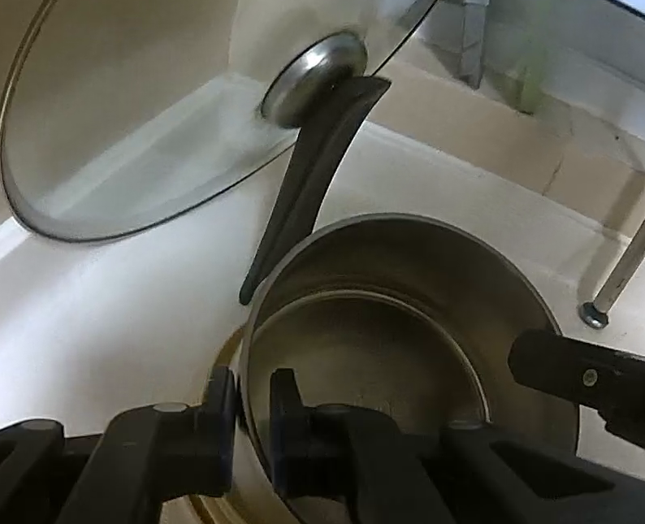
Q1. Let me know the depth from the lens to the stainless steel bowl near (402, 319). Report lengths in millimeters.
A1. 212 mm

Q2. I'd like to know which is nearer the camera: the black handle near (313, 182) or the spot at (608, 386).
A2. the spot at (608, 386)

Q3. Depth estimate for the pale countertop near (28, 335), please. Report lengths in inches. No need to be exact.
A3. 12 in

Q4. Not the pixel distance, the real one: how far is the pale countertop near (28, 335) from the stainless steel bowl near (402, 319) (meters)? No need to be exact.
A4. 0.22 m

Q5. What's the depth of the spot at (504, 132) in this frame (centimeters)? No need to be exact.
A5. 46 cm

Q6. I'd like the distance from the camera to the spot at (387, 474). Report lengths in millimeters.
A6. 81 mm

